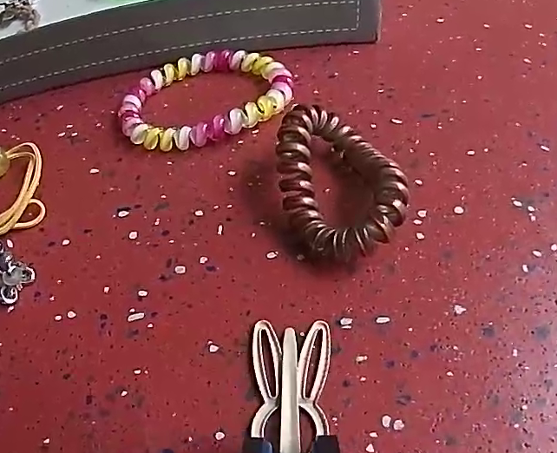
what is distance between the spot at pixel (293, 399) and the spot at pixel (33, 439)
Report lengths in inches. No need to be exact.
around 3 in

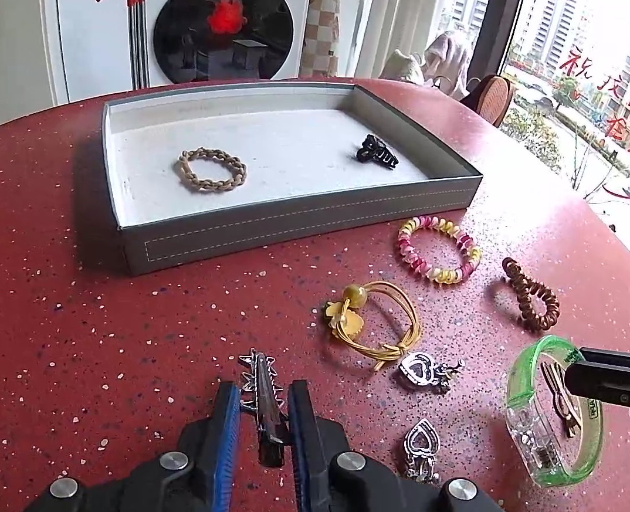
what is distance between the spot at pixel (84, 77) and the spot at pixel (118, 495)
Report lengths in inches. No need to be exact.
around 52 in

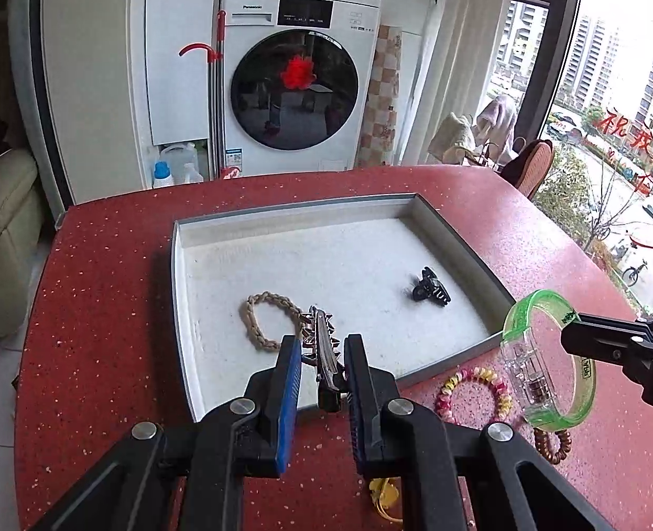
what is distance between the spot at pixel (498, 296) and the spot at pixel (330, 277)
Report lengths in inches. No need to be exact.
around 7 in

